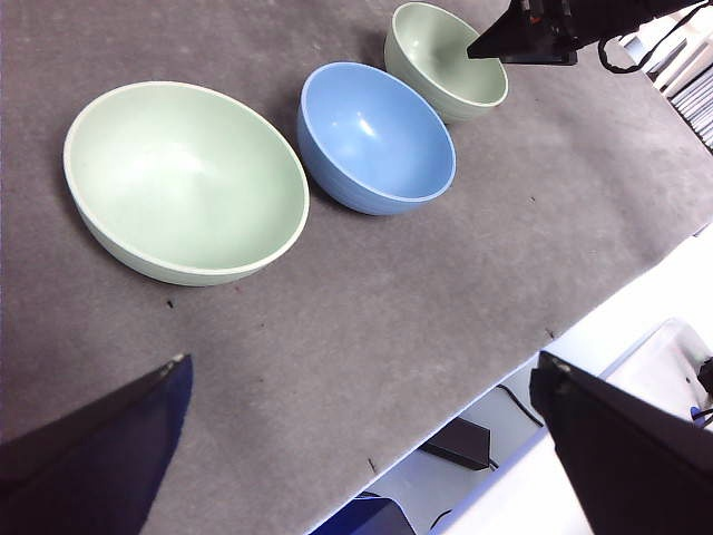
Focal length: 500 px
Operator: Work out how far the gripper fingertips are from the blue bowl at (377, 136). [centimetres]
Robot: 37.0cm
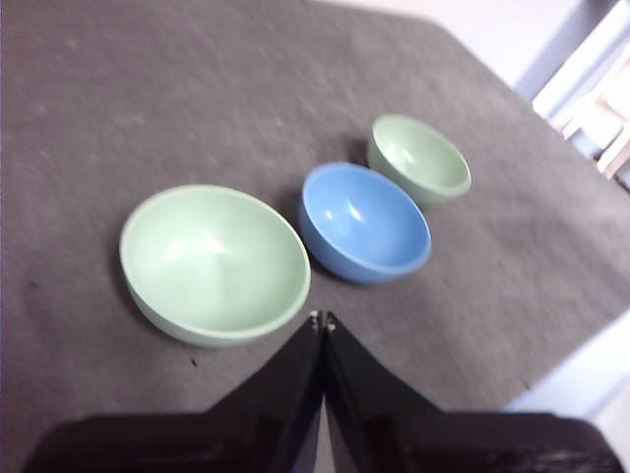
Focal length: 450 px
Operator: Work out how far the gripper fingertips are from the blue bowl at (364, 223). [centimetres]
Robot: 37.7cm
